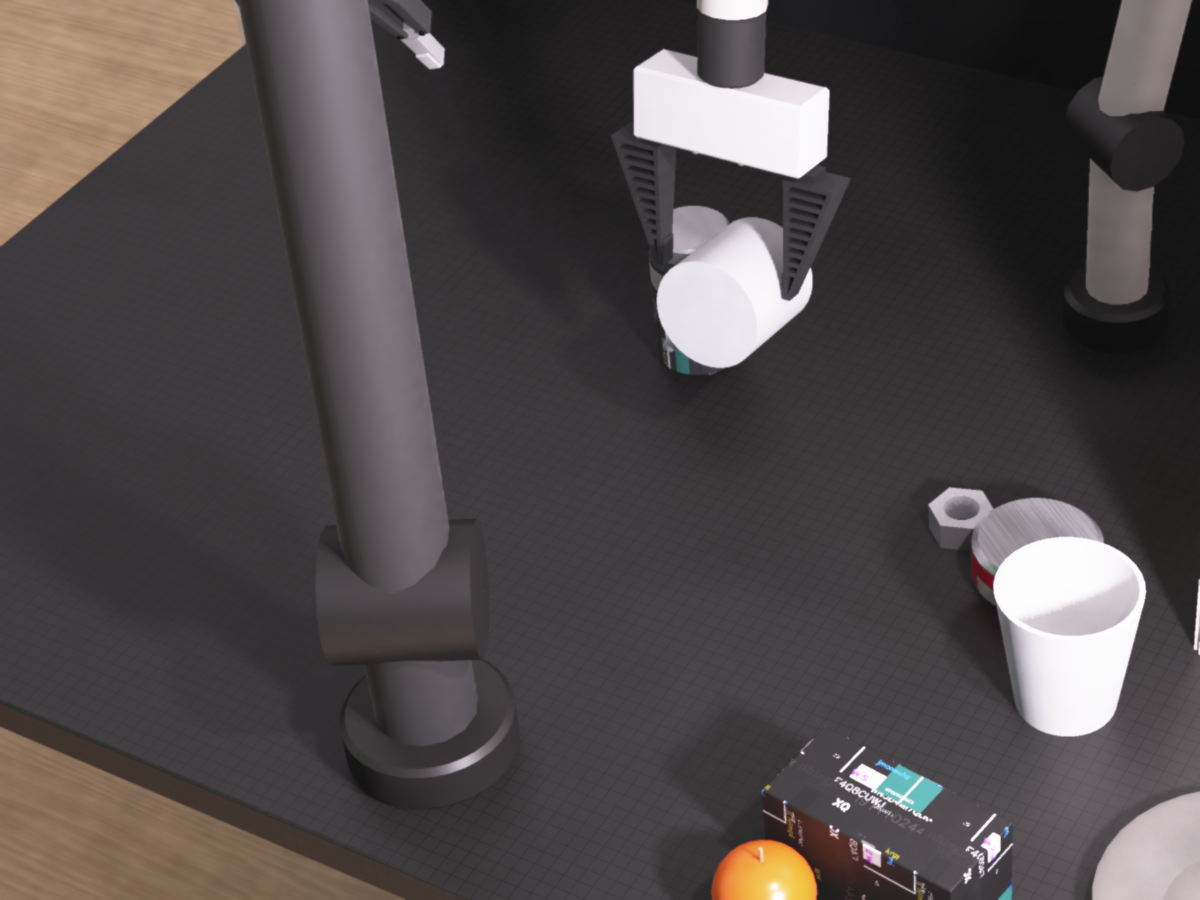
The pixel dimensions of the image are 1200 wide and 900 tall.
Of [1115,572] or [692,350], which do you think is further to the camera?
[692,350]

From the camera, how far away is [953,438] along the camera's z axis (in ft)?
6.061

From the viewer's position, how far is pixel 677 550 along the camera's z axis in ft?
5.857

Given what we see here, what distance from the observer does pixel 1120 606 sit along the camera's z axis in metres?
1.616

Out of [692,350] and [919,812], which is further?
[692,350]

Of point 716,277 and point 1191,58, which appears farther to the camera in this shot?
point 1191,58

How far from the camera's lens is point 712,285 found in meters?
1.722

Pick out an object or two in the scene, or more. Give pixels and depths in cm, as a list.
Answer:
- cup [1068, 605]: 164.3 cm
- mug [728, 295]: 171.8 cm

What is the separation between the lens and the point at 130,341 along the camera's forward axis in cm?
202.2

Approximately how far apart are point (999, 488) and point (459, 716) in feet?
1.403

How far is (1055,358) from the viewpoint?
190.5 cm

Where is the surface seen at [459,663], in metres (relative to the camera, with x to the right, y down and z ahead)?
(-0.085, 0.129, 1.597)

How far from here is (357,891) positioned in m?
2.645

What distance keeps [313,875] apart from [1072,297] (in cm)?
112.9

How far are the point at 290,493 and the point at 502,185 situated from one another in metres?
0.391

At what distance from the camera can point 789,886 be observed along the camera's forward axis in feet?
4.890

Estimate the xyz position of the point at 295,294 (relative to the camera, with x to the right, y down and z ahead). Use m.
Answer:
(-0.166, -0.085, 1.440)

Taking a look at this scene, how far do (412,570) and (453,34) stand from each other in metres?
0.905
